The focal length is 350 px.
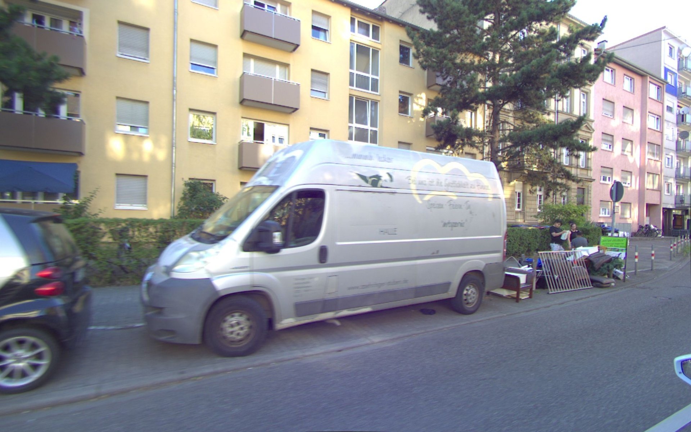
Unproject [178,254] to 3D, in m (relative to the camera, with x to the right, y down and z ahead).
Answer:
(-1.94, 0.40, 4.05)

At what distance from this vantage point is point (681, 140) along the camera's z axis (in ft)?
126

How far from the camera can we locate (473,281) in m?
6.32

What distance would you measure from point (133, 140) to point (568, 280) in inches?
603

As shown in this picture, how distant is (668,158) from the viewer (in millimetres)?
38419

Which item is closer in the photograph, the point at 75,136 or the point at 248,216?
the point at 248,216

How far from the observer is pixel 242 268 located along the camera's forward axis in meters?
4.07

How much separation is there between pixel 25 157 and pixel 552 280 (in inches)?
655

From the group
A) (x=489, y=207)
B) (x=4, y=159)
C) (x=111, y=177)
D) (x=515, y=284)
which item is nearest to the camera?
(x=489, y=207)

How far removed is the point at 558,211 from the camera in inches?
821

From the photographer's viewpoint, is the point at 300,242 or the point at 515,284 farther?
the point at 515,284

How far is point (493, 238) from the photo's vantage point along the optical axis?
651cm

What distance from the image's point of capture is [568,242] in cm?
1101

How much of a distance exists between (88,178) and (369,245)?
41.5 ft

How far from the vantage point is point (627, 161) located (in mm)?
34139

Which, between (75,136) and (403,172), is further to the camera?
(75,136)

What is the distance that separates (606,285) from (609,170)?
29.6m

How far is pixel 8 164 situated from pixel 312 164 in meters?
12.1

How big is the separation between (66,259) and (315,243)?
2.68 metres

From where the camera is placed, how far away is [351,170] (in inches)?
193

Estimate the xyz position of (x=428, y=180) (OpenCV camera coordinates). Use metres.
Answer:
(1.28, -0.58, 5.62)

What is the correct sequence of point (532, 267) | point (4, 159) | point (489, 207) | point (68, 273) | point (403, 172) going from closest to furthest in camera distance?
point (68, 273) < point (403, 172) < point (489, 207) < point (532, 267) < point (4, 159)

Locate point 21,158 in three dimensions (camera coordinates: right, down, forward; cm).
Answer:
(-1085, -193, 1176)
